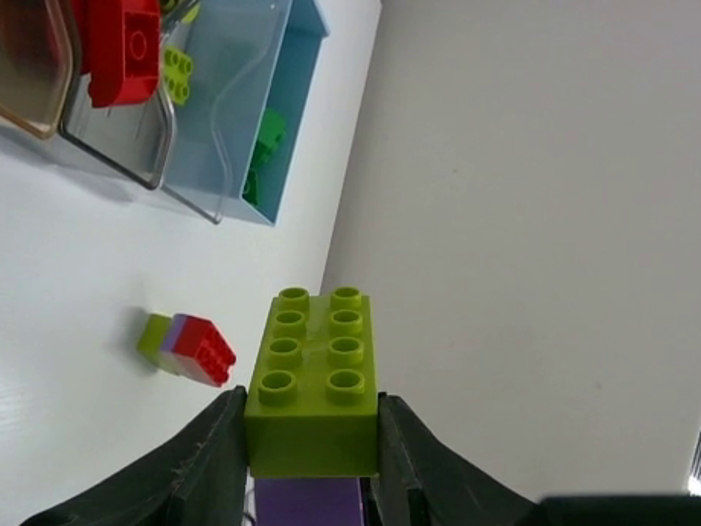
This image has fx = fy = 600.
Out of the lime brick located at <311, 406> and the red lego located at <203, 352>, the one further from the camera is the red lego.
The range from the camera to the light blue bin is 42 centimetres.
